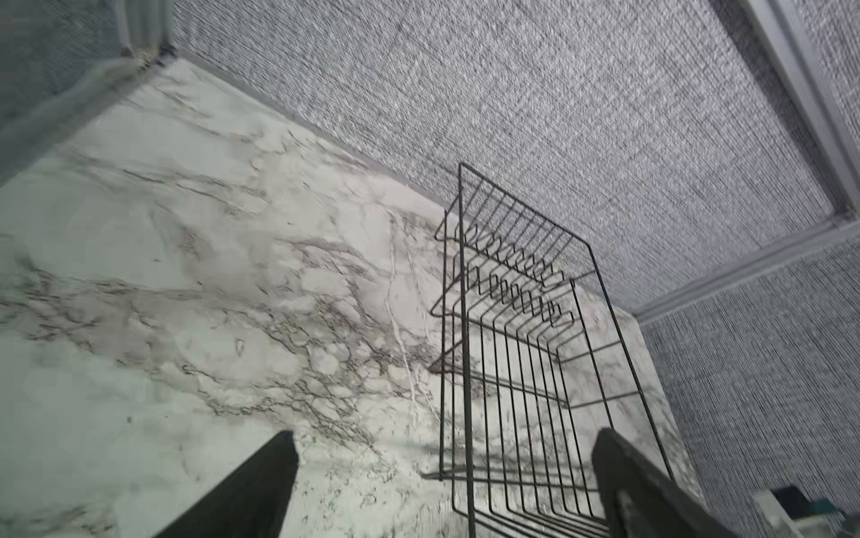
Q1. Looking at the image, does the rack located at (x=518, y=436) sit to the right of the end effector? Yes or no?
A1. yes

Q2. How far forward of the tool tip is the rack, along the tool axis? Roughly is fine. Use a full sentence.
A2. The gripper's remaining advance to be level with the rack is 9 inches.

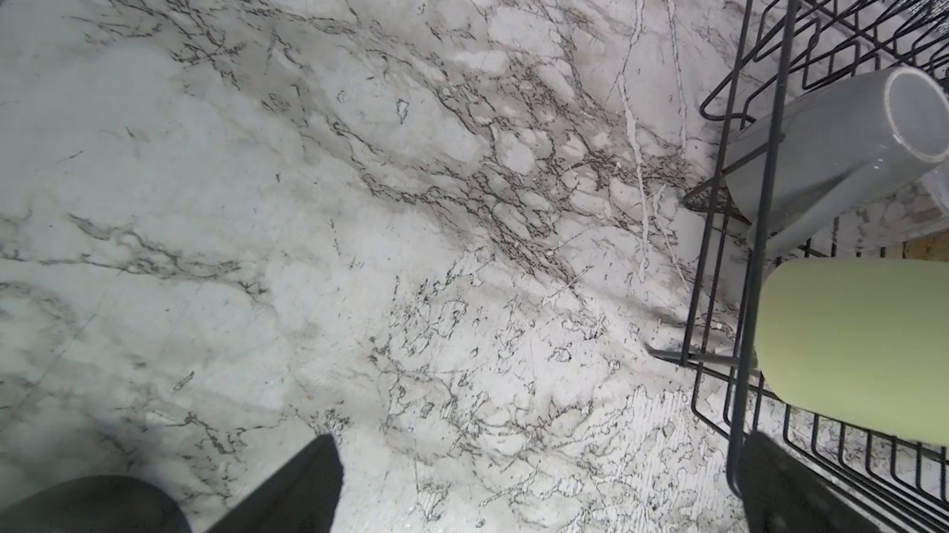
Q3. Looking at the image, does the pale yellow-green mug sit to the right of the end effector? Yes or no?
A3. yes

